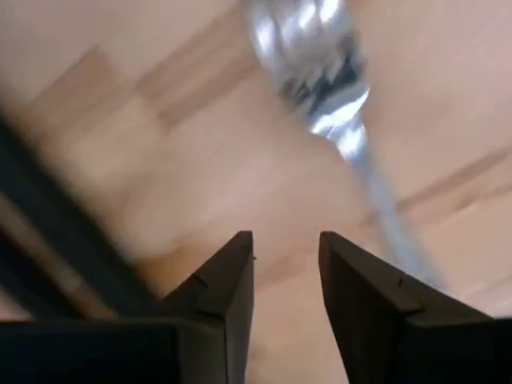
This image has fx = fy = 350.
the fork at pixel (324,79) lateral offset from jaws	Right by 0.017 metres.
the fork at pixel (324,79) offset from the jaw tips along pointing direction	0.047 metres.
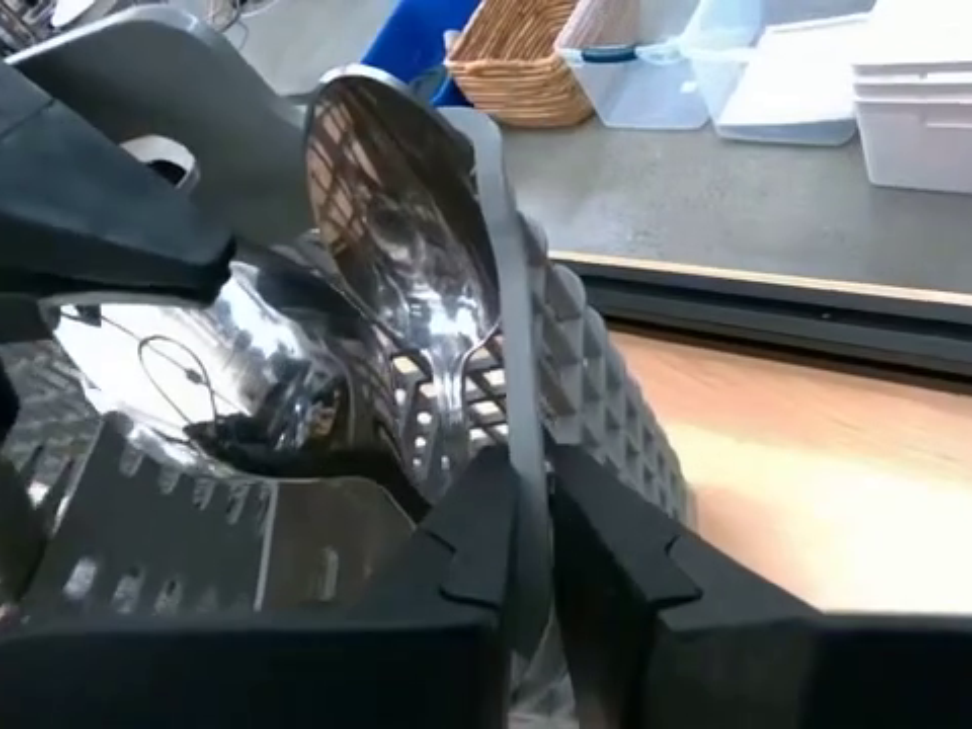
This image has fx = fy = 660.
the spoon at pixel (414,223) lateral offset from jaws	Left by 0.023 metres.
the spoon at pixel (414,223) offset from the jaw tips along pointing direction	0.044 metres.
